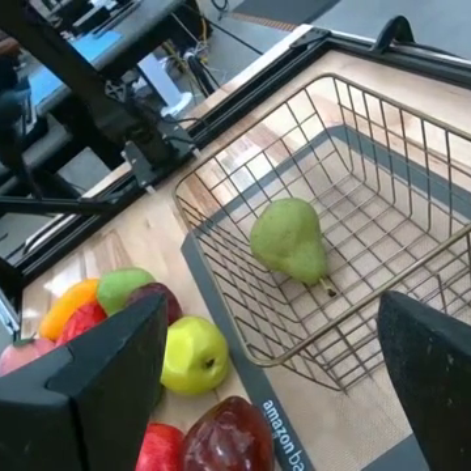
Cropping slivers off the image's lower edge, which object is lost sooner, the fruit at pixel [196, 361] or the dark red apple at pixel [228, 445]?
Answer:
the dark red apple
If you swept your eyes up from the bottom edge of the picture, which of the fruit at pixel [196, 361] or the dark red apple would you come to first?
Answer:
the dark red apple
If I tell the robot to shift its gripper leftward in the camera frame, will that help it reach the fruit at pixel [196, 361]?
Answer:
yes
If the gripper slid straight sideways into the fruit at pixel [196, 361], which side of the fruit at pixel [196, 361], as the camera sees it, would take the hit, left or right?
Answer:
right
